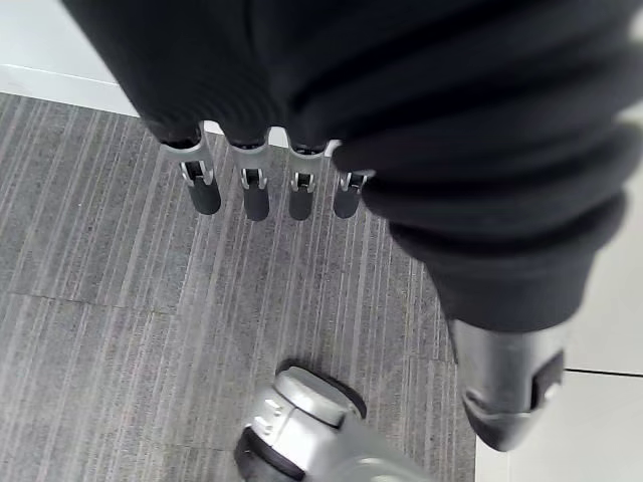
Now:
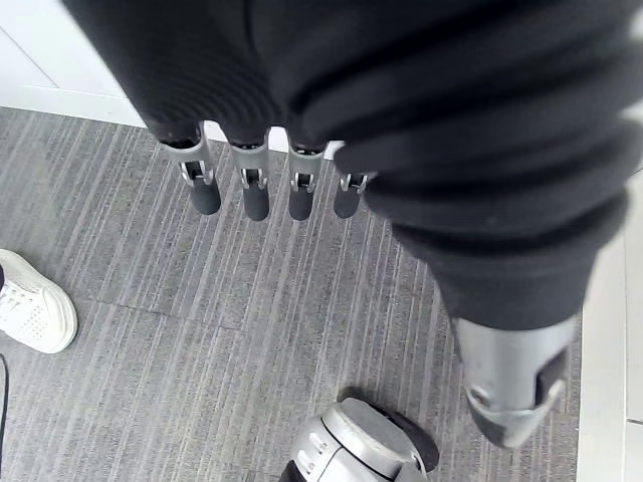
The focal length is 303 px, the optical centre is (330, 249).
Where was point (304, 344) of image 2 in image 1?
[243, 324]
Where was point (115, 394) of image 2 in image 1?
[37, 389]
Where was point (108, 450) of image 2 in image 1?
[34, 447]
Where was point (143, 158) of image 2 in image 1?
[53, 134]
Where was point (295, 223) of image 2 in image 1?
[229, 205]
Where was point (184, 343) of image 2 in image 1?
[113, 332]
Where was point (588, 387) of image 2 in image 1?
hidden
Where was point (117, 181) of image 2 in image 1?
[23, 159]
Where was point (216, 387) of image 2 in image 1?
[152, 372]
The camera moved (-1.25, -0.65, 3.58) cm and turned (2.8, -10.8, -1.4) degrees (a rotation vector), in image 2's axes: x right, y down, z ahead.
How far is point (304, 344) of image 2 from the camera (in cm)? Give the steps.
Same point in image 1: (243, 324)
Lens distortion: small
Corrected for the turn = (243, 324) rotated by (-2.8, 10.8, 1.4) degrees = (300, 336)
Disparity in y = 336 − 344 = -8 px, too small to triangulate
Depth by eye ≈ 55.9 cm
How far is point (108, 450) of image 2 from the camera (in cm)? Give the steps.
Same point in image 1: (34, 447)
Lens distortion: too large to triangulate
Depth by eye ≈ 51.7 cm
